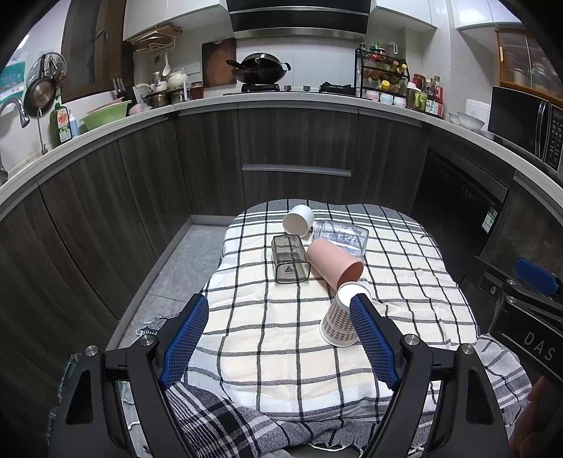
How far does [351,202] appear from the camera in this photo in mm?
1181

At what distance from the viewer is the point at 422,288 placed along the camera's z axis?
1.310 ft

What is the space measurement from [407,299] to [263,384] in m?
0.32

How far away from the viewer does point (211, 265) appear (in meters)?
1.16

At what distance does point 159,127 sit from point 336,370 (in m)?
1.19

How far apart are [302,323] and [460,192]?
0.83m

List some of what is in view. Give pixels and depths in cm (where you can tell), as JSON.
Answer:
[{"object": "white cup", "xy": [298, 219], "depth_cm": 51.4}, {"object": "clear glass jar", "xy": [341, 236]}, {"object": "pink cup", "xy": [333, 262], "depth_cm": 38.8}, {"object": "wok", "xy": [260, 69], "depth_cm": 92.0}, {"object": "plaid cloth", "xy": [274, 338], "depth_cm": 33.0}, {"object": "checked paper cup", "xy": [338, 319], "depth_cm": 29.0}]

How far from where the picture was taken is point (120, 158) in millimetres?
666

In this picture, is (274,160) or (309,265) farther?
(274,160)

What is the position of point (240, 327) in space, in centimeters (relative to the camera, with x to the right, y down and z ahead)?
(-6.5, 15.1, 34.4)

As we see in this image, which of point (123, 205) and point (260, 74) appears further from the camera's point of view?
point (260, 74)

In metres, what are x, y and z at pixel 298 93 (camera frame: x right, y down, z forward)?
(0.093, -0.678, 0.841)

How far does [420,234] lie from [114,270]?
3.686 feet

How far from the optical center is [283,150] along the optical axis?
1.05 meters

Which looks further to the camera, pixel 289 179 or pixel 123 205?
pixel 289 179

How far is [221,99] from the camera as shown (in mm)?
888

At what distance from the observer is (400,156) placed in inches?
37.86

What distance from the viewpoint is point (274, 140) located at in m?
1.02
